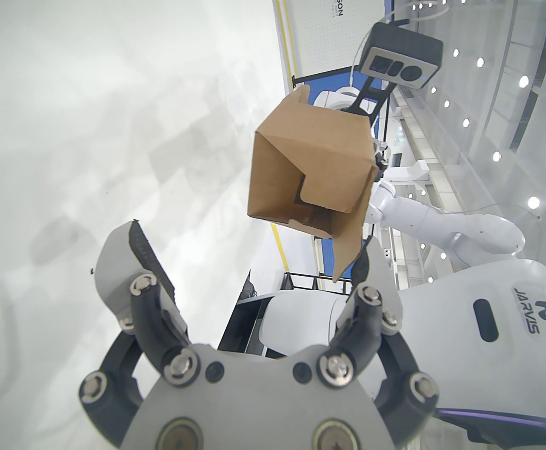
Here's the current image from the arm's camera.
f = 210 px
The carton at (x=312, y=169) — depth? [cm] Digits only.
14.1
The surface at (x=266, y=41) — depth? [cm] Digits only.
43.8
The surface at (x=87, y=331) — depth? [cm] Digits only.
15.3
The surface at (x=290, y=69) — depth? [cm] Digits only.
250.4
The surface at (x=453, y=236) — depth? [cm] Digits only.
47.2
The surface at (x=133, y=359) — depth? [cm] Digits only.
7.7
